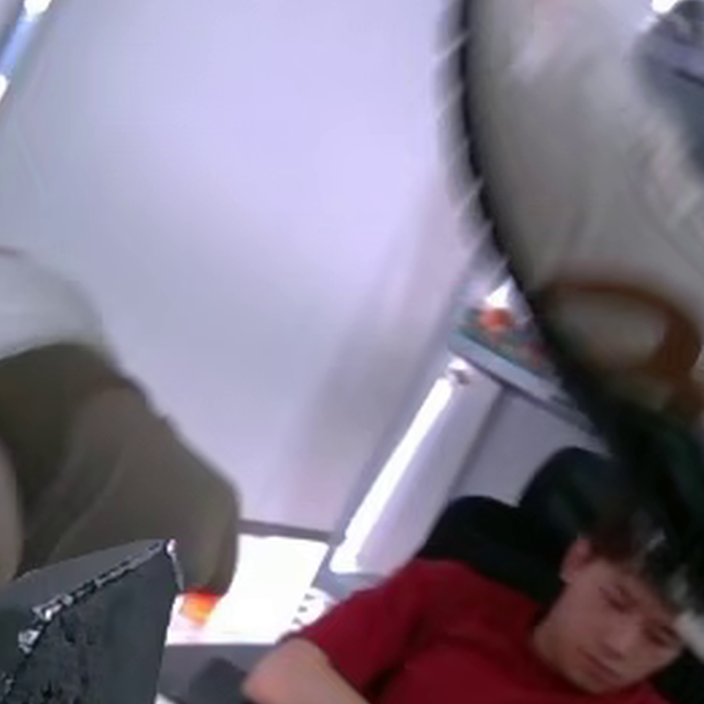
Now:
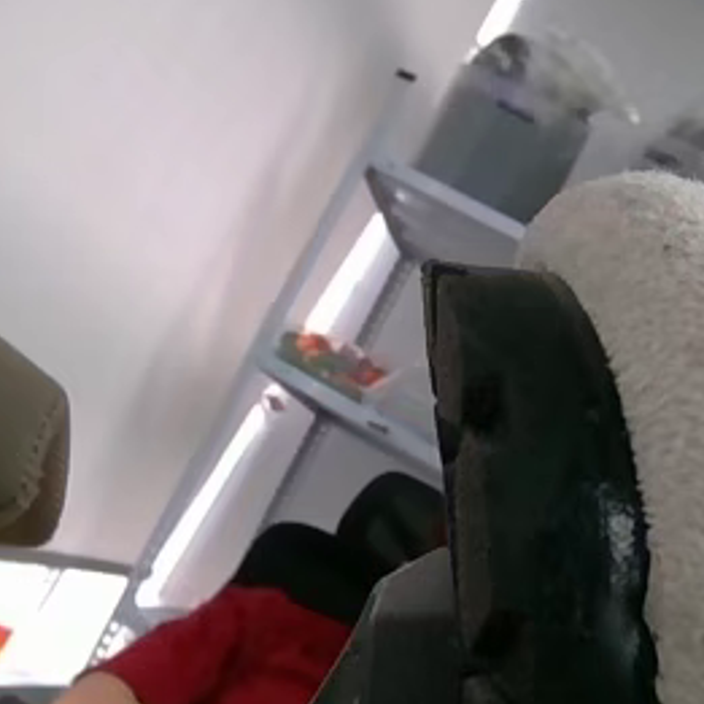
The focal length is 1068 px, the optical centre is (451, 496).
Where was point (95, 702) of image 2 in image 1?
[294, 667]
